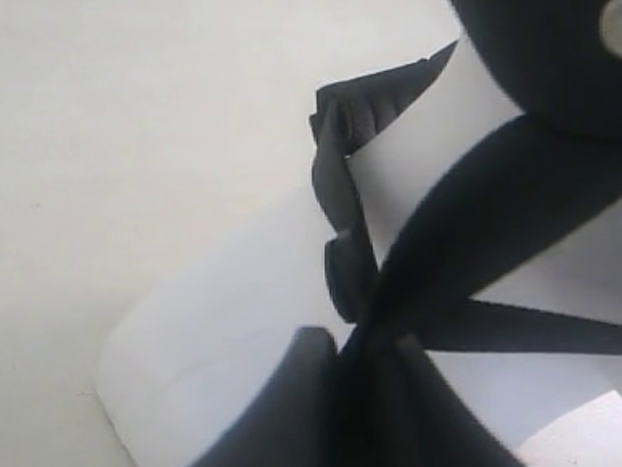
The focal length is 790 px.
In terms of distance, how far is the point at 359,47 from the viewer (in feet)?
1.735

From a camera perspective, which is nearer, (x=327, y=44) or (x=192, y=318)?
(x=192, y=318)

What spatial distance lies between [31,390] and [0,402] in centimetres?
1.1

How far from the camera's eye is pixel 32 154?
1.158 ft

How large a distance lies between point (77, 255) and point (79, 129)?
0.070 meters

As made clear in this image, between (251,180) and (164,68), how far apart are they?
0.258 ft

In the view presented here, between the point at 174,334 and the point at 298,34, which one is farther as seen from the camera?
the point at 298,34

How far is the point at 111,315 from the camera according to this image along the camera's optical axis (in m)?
0.326

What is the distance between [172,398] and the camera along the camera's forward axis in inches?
11.80

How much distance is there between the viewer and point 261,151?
0.422 meters

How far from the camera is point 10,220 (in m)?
0.330

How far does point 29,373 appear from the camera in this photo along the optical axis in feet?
0.977

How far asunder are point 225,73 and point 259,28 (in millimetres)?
56

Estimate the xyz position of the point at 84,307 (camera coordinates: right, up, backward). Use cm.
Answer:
(-8.9, -2.9, -32.3)

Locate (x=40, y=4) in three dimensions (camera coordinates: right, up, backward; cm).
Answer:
(-13.6, 11.6, -40.8)

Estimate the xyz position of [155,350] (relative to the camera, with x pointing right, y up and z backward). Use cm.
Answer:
(-6.0, -4.5, -31.3)

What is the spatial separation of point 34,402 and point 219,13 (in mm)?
266

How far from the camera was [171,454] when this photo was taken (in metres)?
0.291

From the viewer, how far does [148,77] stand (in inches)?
16.31

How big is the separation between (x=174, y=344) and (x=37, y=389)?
0.050m
